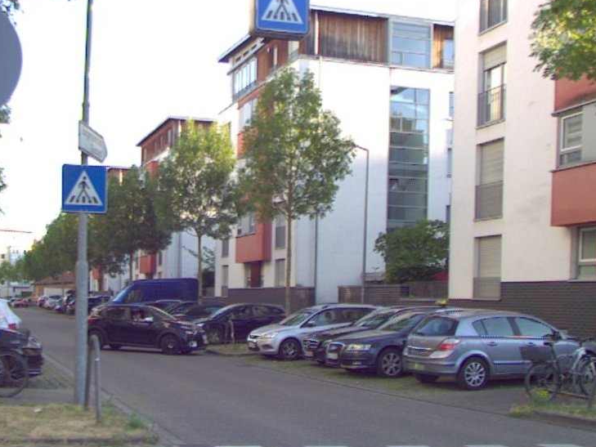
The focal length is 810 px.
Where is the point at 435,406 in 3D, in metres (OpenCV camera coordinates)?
(2.12, 2.78, 13.04)

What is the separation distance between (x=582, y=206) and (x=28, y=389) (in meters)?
15.0

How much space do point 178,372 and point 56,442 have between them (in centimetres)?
961

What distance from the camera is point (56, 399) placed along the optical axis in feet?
34.2

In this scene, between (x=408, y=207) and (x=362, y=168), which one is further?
(x=408, y=207)

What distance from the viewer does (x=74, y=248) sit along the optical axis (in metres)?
57.3

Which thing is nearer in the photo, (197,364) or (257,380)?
(257,380)

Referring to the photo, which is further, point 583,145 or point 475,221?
point 475,221

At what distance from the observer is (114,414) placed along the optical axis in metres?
9.21

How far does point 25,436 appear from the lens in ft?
24.7

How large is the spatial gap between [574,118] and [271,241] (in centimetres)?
2117

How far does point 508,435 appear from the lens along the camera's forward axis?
403 inches

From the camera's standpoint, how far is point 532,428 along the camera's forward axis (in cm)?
1103

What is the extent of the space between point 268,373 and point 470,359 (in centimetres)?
443

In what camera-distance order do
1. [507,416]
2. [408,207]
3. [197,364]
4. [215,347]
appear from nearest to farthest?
[507,416] → [197,364] → [215,347] → [408,207]

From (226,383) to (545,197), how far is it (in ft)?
39.8

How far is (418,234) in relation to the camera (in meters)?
31.9

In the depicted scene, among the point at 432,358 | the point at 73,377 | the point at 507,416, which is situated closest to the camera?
the point at 507,416

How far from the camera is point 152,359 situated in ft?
68.2

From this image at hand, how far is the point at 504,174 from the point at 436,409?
14.1 m

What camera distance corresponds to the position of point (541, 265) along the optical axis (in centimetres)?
2571

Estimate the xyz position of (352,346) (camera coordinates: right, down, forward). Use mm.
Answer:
(1173, 2595, 18058)

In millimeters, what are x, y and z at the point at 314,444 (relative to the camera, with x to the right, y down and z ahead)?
(170, 2277, 8628)
